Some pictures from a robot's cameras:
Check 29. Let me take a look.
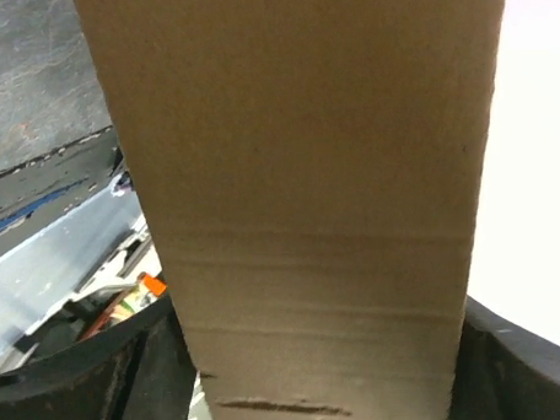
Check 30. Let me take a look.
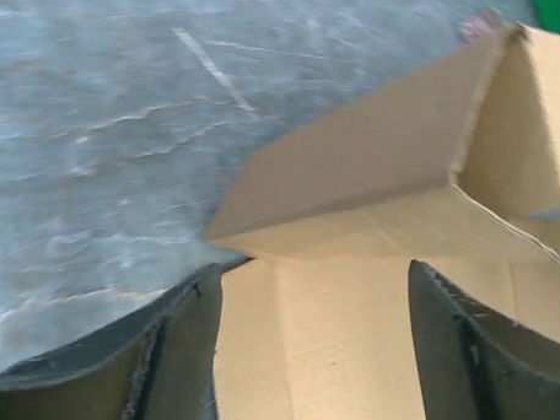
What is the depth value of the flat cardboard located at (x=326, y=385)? The camera is 0.307 meters from the flat cardboard located at (x=326, y=385).
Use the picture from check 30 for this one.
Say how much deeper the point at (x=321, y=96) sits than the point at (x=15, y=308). I'd say 0.106 meters.
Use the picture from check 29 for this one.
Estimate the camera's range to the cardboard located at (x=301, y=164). I'd say 0.073 meters.
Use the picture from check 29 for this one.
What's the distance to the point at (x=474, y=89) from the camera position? Roughly 0.062 meters from the viewpoint.
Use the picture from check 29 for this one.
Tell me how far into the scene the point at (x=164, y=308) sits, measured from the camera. Around 0.113 meters.
